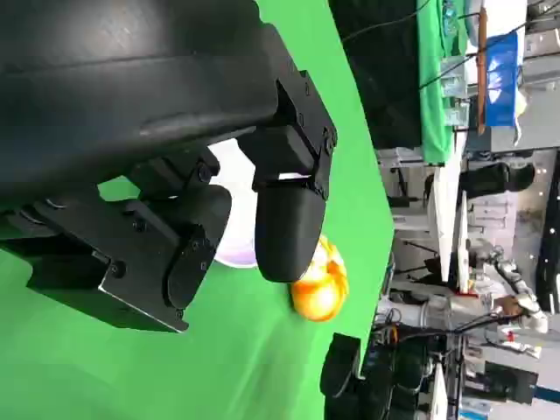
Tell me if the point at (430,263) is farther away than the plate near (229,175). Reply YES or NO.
YES
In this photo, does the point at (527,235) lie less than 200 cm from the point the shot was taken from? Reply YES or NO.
NO
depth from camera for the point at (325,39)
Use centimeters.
48.5 cm or so.
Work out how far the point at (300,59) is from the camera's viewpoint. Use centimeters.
That's 42.3 cm.
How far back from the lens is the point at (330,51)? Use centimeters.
Maybe 50.0 cm.
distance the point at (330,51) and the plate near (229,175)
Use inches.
Roughly 11.9 in.
